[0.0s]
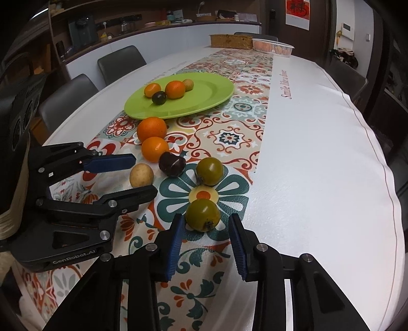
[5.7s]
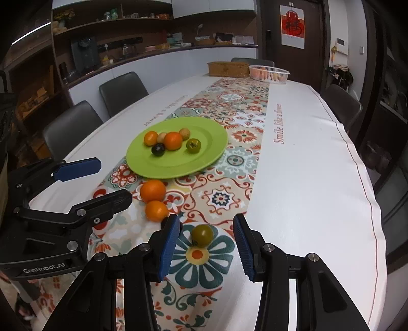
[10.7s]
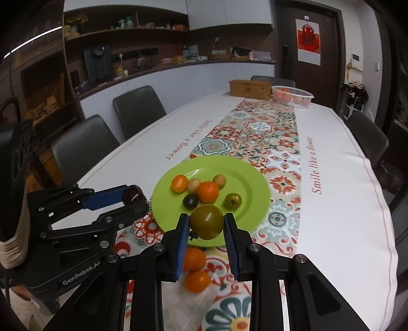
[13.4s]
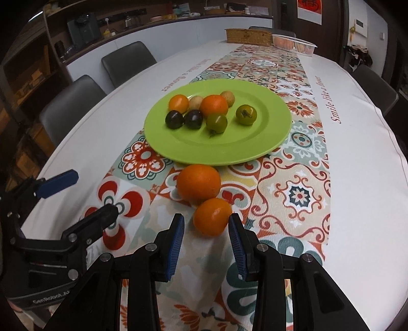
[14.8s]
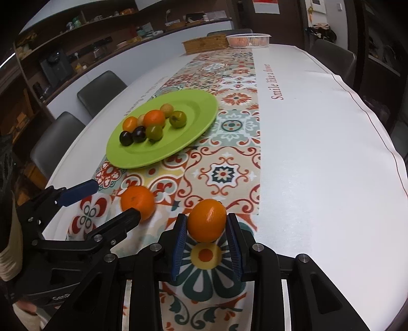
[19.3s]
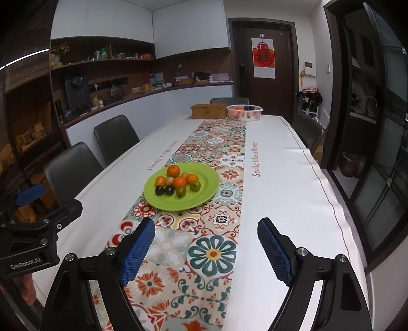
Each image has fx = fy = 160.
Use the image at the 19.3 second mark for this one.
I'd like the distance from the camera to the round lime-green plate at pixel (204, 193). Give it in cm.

Approximately 40.2 cm.

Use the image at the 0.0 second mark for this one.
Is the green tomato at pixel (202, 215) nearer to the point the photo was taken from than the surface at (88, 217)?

No.

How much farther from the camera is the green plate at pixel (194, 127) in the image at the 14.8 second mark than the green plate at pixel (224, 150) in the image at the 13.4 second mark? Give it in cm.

5.1 cm.

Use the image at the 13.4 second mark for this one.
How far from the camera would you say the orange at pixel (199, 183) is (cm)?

Approximately 12.9 cm.

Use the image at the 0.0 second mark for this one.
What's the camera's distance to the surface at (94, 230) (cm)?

Approximately 7.7 cm.

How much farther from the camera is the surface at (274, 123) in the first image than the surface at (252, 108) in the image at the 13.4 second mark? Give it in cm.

3.1 cm.

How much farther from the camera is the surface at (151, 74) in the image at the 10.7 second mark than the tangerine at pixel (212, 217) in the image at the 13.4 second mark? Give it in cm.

93.6 cm.

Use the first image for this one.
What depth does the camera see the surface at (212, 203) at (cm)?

Approximately 12.3 cm.

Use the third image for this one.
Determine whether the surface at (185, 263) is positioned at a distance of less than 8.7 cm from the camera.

No.

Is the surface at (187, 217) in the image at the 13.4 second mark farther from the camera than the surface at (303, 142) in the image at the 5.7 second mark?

No.

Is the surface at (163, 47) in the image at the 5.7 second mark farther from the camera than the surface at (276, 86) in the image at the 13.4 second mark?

Yes.

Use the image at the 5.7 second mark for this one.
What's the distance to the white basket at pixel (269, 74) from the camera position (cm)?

Approximately 70.0 cm.

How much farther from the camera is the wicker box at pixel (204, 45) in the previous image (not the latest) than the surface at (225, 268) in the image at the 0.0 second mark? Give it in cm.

57.1 cm.

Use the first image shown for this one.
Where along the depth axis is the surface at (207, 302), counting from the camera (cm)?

Approximately 9.5 cm.

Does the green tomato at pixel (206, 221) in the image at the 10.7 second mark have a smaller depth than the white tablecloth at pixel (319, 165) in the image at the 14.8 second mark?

Yes.

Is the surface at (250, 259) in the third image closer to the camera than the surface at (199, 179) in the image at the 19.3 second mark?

Yes.

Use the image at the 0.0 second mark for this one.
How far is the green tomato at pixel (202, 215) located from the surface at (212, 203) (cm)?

Approximately 1.3 cm.

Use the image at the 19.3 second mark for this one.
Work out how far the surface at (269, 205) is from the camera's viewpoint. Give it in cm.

Approximately 36.5 cm.

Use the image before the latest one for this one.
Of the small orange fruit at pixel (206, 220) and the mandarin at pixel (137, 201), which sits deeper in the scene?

The mandarin.

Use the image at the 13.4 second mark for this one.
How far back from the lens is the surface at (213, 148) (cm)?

Approximately 17.8 cm.

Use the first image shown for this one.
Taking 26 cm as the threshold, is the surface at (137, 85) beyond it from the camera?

Yes.

